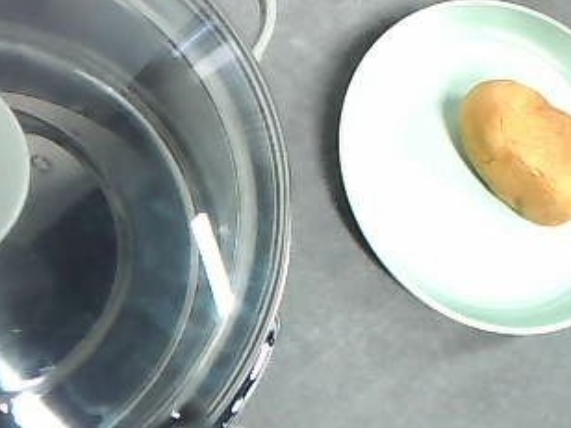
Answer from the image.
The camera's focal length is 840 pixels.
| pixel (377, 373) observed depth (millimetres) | 456 |
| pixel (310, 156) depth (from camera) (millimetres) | 482 |
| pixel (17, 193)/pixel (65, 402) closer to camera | pixel (17, 193) |
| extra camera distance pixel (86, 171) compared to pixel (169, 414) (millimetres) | 91 |
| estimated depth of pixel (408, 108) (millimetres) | 501 |
